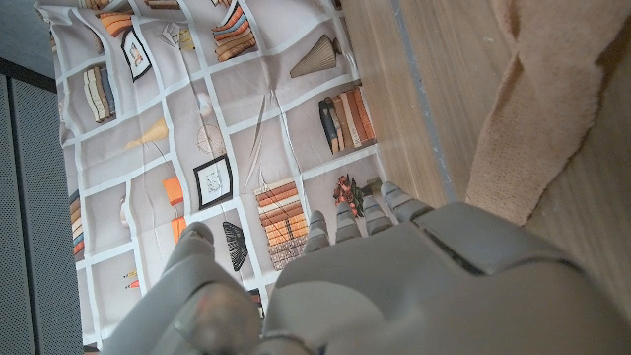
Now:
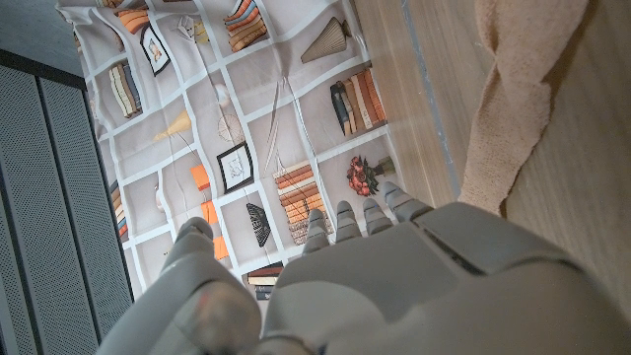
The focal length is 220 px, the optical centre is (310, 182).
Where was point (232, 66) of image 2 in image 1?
[217, 76]
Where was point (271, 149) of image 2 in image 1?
[253, 164]
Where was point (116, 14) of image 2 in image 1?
[98, 15]
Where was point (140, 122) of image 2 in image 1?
[112, 128]
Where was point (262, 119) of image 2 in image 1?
[246, 132]
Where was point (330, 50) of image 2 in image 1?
[320, 66]
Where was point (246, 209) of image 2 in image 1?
[222, 228]
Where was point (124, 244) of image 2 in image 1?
[78, 263]
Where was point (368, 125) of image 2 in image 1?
[356, 144]
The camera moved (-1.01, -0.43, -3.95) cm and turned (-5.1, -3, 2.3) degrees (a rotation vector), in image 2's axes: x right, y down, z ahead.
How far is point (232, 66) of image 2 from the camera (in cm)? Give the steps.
Match in image 1: (217, 76)
Lens distortion: small, but non-square pixels can throw off triangulation
Estimated depth ~ 58.9 cm
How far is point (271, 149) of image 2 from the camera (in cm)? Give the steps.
Match in image 1: (253, 164)
Lens distortion: small
Corrected for the turn = (253, 164) rotated by (5.1, 3, -2.3) degrees = (264, 147)
Shift in x = 264 - 271 = -7 px, too small to triangulate
Estimated depth ~ 58.6 cm
